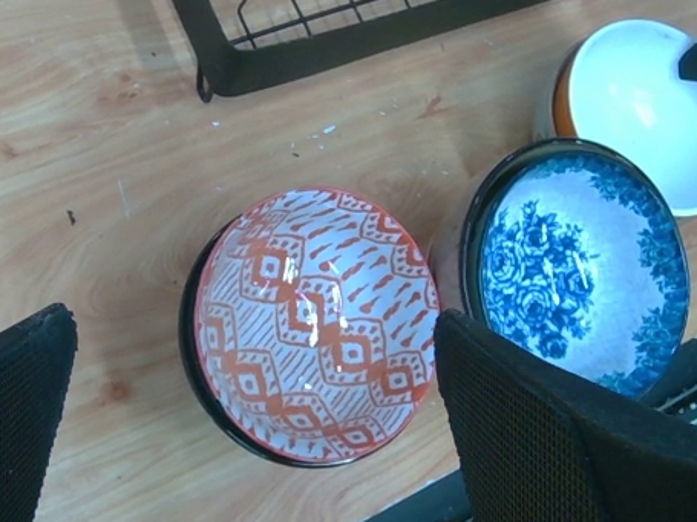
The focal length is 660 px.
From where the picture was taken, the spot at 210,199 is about 37.0 cm away.
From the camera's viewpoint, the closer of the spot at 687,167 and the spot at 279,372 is the spot at 279,372.
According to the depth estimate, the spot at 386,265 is 32.4 cm from the camera.
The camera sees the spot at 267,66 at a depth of 34.1 cm.
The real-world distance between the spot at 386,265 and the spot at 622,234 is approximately 12.6 cm.
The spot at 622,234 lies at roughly 35.8 cm from the camera.
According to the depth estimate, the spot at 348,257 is 33.2 cm from the camera.
